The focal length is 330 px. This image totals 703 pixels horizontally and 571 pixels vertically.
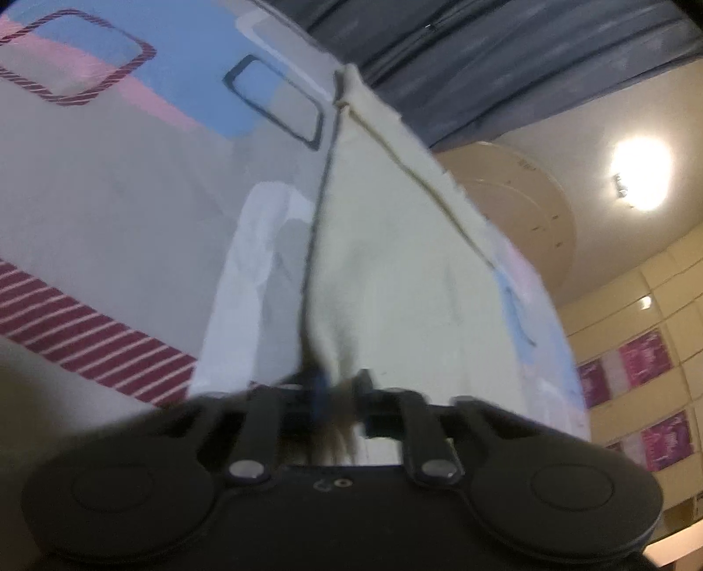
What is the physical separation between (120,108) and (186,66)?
7.7cm

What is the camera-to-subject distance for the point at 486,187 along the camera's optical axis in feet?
5.175

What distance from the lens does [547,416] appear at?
443 millimetres

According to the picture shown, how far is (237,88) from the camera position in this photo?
0.186 metres

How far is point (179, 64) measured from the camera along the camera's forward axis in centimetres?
14.9

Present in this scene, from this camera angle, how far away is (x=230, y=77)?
0.607 feet

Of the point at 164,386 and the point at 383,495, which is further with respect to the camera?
the point at 164,386

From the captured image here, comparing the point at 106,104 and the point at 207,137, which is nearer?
the point at 106,104

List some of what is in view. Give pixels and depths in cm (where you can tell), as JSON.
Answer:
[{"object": "small cream garment", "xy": [396, 264]}, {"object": "dark grey curtain", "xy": [505, 53], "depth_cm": 96.0}, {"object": "patterned bedsheet", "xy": [110, 198], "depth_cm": 9.3}, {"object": "wall lamp", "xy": [642, 171]}]

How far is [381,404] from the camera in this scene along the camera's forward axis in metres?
0.107

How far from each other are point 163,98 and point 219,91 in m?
0.049

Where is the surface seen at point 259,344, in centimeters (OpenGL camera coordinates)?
(-3.2, -1.7, -12.2)

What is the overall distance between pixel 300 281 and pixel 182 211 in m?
0.064

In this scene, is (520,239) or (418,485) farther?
(520,239)

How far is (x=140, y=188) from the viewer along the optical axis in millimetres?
105

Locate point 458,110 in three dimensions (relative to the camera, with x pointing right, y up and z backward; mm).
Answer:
(499, 817, -1193)

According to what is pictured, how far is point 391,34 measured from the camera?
98.4cm

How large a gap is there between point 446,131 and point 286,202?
137.9 cm
